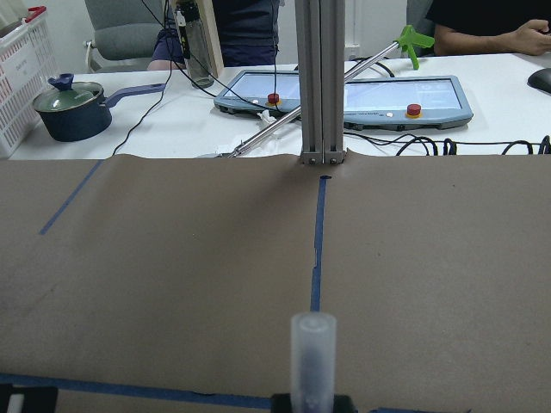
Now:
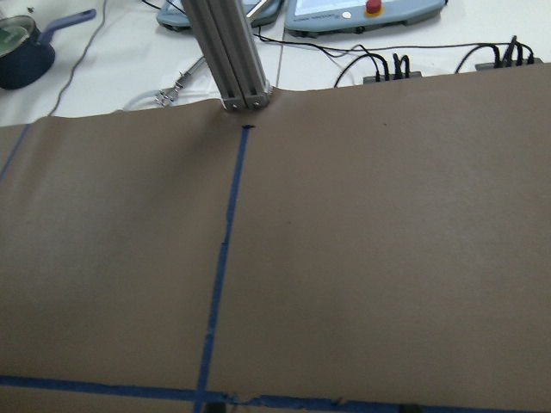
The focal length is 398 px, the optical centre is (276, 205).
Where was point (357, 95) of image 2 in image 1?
[423, 162]
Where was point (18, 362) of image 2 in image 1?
[90, 367]
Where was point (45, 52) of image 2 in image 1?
[104, 114]
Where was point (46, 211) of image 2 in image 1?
[122, 230]
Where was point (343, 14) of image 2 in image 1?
[387, 113]
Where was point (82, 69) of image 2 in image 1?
[137, 132]
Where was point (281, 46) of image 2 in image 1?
hidden
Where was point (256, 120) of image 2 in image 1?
[333, 173]
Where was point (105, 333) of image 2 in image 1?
[194, 341]
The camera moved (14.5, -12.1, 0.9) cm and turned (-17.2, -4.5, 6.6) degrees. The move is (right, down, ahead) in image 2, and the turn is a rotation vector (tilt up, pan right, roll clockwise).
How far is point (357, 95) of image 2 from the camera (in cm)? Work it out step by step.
Match in image 1: (423, 162)
Lens distortion: small
Without the rotation = (423, 162) rotated by (17.2, 4.5, -6.6) degrees = (461, 8)
Parallax in x = 461 - 357 = 104 px
Pixels from centre = 461 - 276 = 185 px
Depth = (focal length * move right - pixels from centre * move ahead) / parallax = (398 * 14.5 - 185 * 0.9) / 104 = (5771 - 166.5) / 104 = 5604.5 / 104 = 53.9 cm
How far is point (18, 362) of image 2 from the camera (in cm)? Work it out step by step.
Match in image 1: (90, 367)
Lens distortion: small
Without the rotation = (90, 367) rotated by (17.2, 4.5, -6.6) degrees = (150, 253)
Parallax in x = 150 - 18 = 132 px
Pixels from centre = 150 - 276 = -126 px
Depth = (focal length * move right - pixels from centre * move ahead) / parallax = (398 * 14.5 - (-126) * 0.9) / 132 = (5771 - (-113.4)) / 132 = 5884.4 / 132 = 44.6 cm
